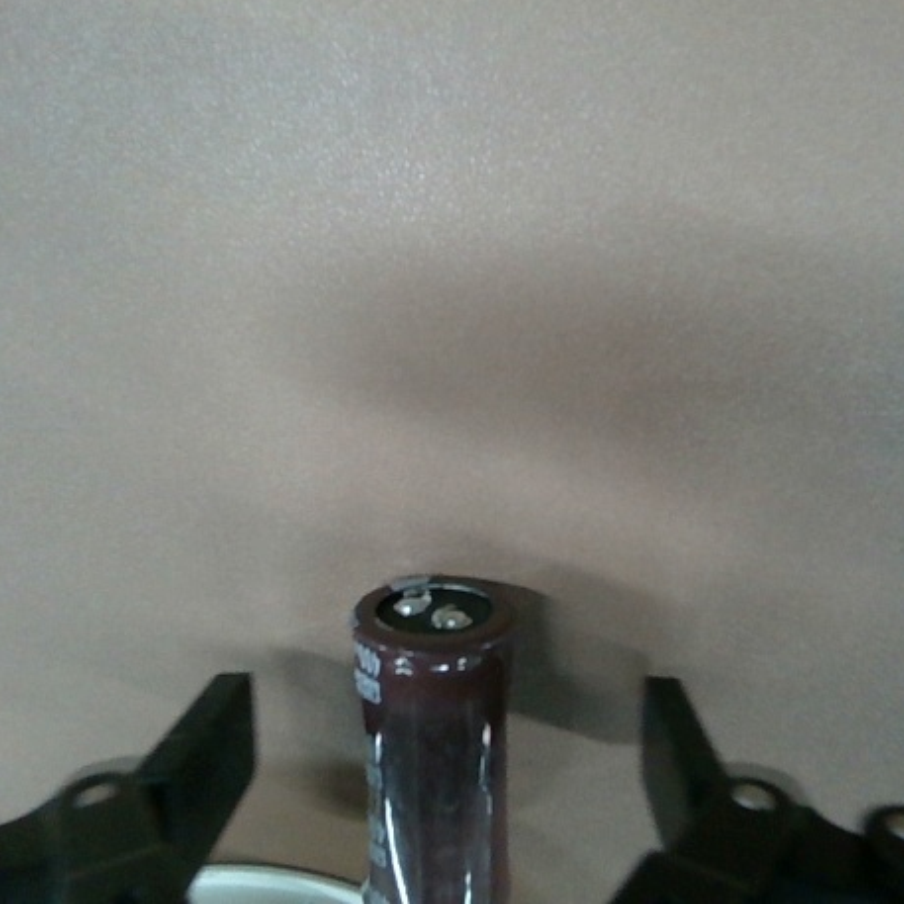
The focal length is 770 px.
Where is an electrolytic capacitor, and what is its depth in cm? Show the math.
Position in the image: (434, 744)
Endpoints: (366, 739), (505, 739)
Span in the image = 505 − 366 = 139 px
Actual span ≈ 2.4 cm
Depth = focal length × actual span ÷ span in the image = 770 × 2.4 ÷ 139 = 13.3 cm
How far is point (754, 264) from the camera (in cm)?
13.3
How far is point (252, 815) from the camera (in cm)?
17.1
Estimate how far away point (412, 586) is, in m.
0.148
